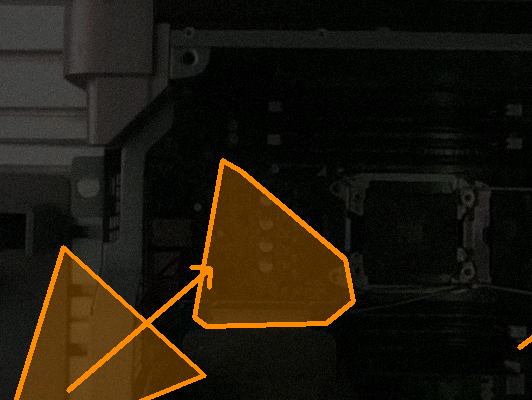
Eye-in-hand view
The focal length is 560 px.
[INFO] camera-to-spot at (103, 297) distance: 20.9 cm
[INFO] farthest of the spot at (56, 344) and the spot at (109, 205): The spot at (56, 344)
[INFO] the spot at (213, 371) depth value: 15.5 cm
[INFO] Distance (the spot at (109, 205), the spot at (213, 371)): 9.3 cm
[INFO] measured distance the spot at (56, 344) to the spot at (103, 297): 18.8 cm
